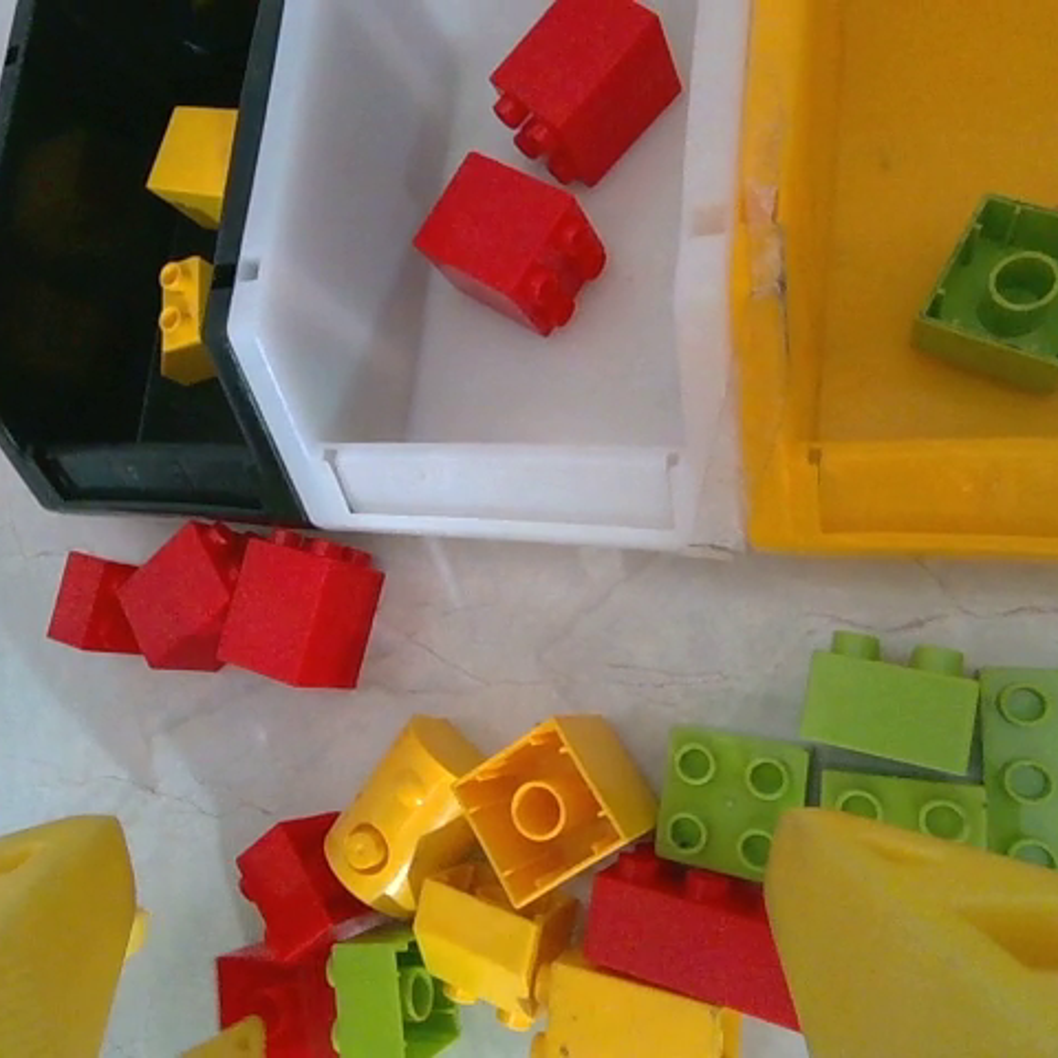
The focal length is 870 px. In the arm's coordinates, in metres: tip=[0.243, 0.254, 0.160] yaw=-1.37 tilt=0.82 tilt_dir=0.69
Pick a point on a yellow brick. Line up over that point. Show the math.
Yellow brick: at (541, 805)
Going straight down, the gripper lands at: (689, 797)
Offset right in the picture ≈ -0.031 m
Offset up in the picture ≈ -0.002 m
Picture right, in the arm's axes = (cos(yaw), sin(yaw)) = (cos(-1.37), sin(-1.37)) = (0.199, -0.980)
Picture up, in the arm's axes = (-sin(yaw), cos(yaw)) = (0.980, 0.199)
Move = offset right * picture right + offset up * picture up = -0.031 * (0.199, -0.980) + (-0.002) * (0.980, 0.199) = (-0.008, 0.030) m
Goal = tip + move = (0.243, 0.254) + (-0.008, 0.030) = (0.235, 0.284) m
Length of the move = sqrt((-0.008)^2 + 0.030^2) = 0.031 m
Already lined up (within 0.02 m)? 0.031 >= 0.02, so no
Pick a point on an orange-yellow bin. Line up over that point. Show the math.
Orange-yellow bin: at (884, 267)
Going straight down, the gripper lands at: (689, 797)
Offset right in the picture ≈ 0.058 m
Offset up in the picture ≈ 0.128 m
Picture right, in the arm's axes = (cos(yaw), sin(yaw)) = (cos(-1.37), sin(-1.37)) = (0.199, -0.980)
Picture up, in the arm's axes = (-sin(yaw), cos(yaw)) = (0.980, 0.199)
Move = offset right * picture right + offset up * picture up = 0.058 * (0.199, -0.980) + 0.128 * (0.980, 0.199) = (0.137, -0.031) m
Goal = tip + move = (0.243, 0.254) + (0.137, -0.031) = (0.380, 0.223) m
Length of the move = sqrt(0.137^2 + (-0.031)^2) = 0.140 m
Already lined up (within 0.02 m)? 0.140 >= 0.02, so no
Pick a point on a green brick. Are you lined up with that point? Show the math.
Green brick: at (1023, 287)
Going straight down, the gripper lands at: (689, 797)
Offset right in the picture ≈ 0.084 m
Offset up in the picture ≈ 0.111 m
Picture right, in the arm's axes = (cos(yaw), sin(yaw)) = (cos(-1.37), sin(-1.37)) = (0.199, -0.980)
Picture up, in the arm's axes = (-sin(yaw), cos(yaw)) = (0.980, 0.199)
Move = offset right * picture right + offset up * picture up = 0.084 * (0.199, -0.980) + 0.111 * (0.980, 0.199) = (0.125, -0.060) m
Goal = tip + move = (0.243, 0.254) + (0.125, -0.060) = (0.368, 0.194) m
Length of the move = sqrt(0.125^2 + (-0.060)^2) = 0.139 m
Lined up (within 0.02 m)? 0.139 >= 0.02, so no
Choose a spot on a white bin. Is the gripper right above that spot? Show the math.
White bin: at (488, 486)
Going straight down, the gripper lands at: (689, 797)
Offset right in the picture ≈ -0.040 m
Offset up in the picture ≈ 0.076 m
Picture right, in the arm's axes = (cos(yaw), sin(yaw)) = (cos(-1.37), sin(-1.37)) = (0.199, -0.980)
Picture up, in the arm's axes = (-sin(yaw), cos(yaw)) = (0.980, 0.199)
Move = offset right * picture right + offset up * picture up = -0.040 * (0.199, -0.980) + 0.076 * (0.980, 0.199) = (0.067, 0.054) m
Goal = tip + move = (0.243, 0.254) + (0.067, 0.054) = (0.310, 0.308) m
Length of the move = sqrt(0.067^2 + 0.054^2) = 0.086 m
Lined up (within 0.02 m)? 0.086 >= 0.02, so no
